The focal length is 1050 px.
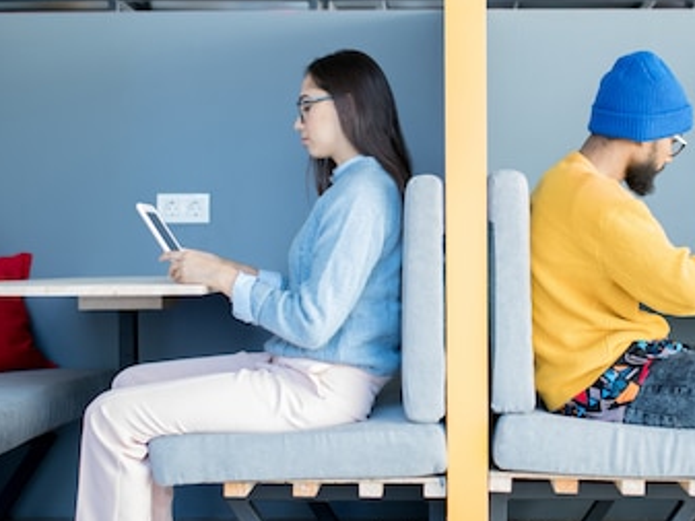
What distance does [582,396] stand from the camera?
2.30 metres

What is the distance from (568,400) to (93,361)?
1791 millimetres

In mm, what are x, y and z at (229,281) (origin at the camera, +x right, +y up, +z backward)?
(-267, -47, -2435)

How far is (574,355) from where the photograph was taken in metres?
2.29

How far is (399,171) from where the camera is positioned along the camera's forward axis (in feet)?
8.16

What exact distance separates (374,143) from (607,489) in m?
0.96

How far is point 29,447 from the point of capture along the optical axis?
3309 mm

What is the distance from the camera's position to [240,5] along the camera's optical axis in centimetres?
480

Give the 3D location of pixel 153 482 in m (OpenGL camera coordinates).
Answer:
(-0.44, -0.50, -2.44)

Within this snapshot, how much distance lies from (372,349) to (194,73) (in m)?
1.48

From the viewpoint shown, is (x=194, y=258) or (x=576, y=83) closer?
(x=194, y=258)

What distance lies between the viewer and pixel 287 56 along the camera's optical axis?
3470mm

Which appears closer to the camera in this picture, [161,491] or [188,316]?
[161,491]

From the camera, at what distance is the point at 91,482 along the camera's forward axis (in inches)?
92.6

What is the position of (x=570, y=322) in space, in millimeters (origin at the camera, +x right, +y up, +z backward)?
(494, -138, -2300)

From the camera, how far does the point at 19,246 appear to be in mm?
3537

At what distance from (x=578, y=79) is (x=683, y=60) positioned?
1.15 ft

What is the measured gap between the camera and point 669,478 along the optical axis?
2.25m

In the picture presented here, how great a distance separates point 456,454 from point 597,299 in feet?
1.52

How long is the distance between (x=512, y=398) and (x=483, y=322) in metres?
0.18

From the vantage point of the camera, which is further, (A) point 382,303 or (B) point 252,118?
(B) point 252,118
